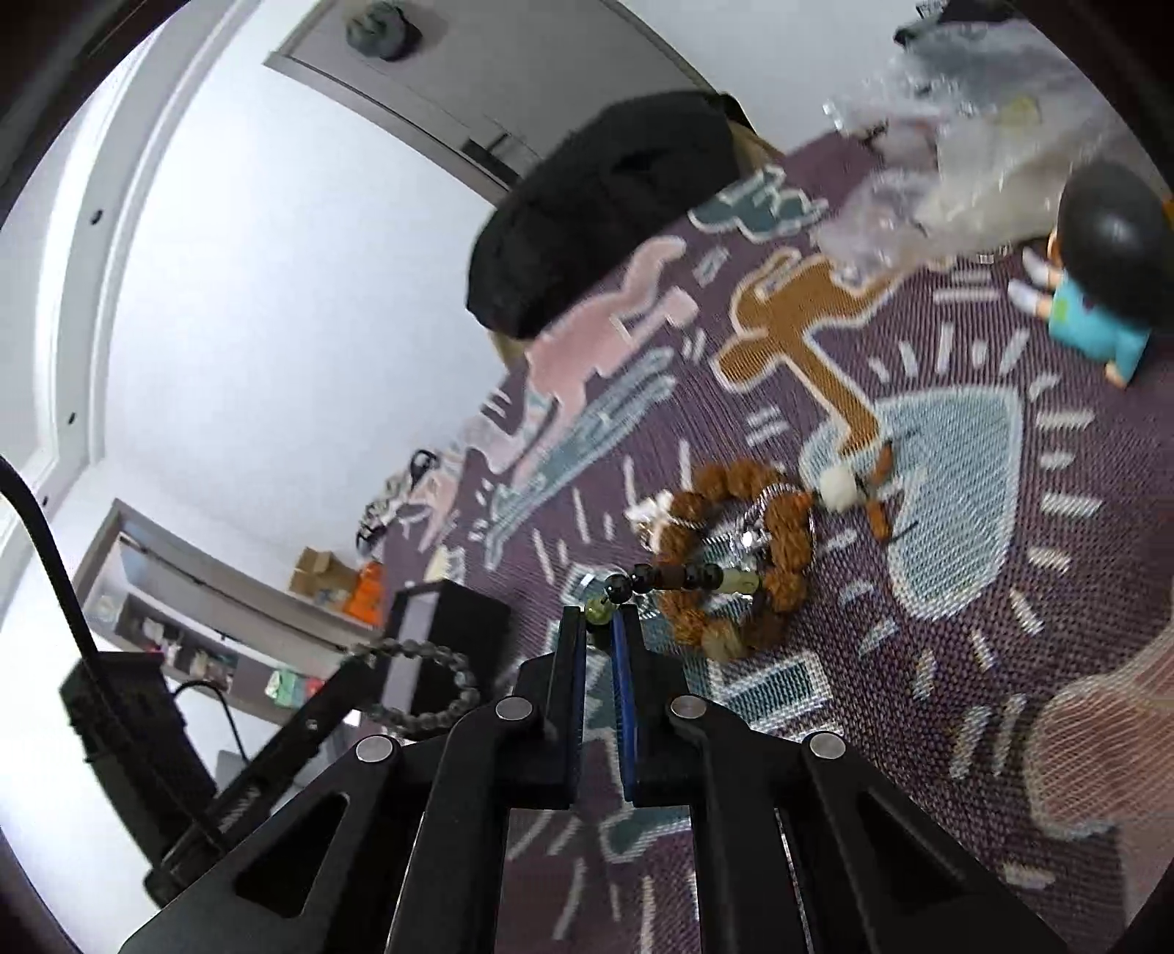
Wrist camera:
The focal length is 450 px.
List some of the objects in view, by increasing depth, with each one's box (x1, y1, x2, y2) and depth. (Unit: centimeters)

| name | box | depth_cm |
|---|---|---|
| brown wooden bead bracelet | [657, 459, 814, 662] | 17.8 |
| black box | [383, 580, 511, 715] | 29.9 |
| cardboard box | [288, 548, 360, 608] | 224.3 |

